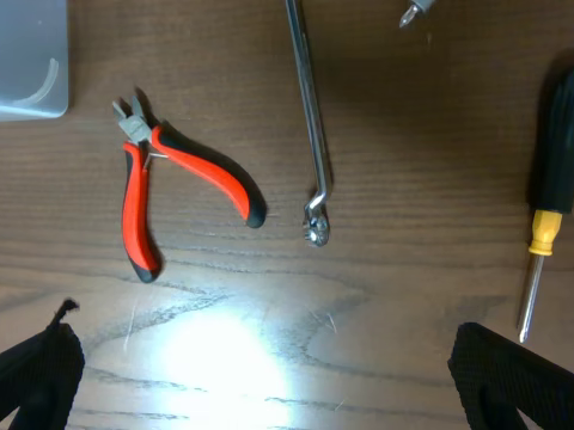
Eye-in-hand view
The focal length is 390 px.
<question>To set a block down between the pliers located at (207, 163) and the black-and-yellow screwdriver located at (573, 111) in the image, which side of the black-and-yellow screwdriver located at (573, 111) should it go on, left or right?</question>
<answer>left</answer>
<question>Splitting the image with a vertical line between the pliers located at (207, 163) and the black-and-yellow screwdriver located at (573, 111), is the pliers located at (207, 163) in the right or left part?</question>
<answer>left</answer>
